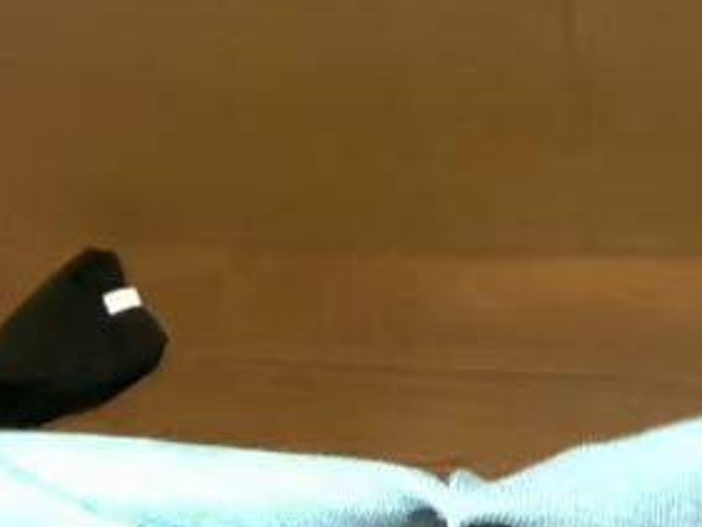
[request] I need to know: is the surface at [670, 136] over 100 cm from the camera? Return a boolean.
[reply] false
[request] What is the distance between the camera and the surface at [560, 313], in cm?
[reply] It's about 77.7 cm away.
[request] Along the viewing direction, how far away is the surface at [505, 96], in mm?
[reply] Estimated at 707 mm.
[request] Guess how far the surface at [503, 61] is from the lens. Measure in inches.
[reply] Around 26.7 in.
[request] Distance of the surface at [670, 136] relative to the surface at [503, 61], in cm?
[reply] Roughly 16.1 cm in a straight line.
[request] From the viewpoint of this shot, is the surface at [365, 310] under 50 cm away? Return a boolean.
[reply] false
